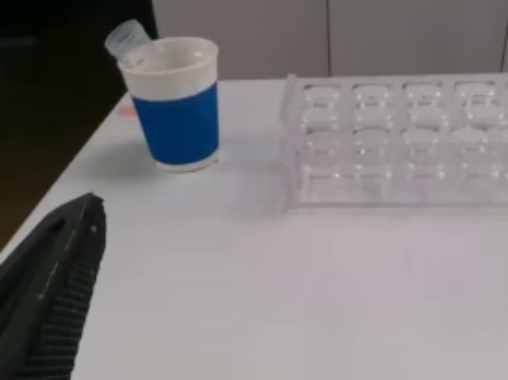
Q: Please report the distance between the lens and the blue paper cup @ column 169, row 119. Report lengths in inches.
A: 18.4 inches
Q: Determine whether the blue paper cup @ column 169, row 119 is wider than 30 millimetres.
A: yes
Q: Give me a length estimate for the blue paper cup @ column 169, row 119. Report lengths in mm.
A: 108 millimetres
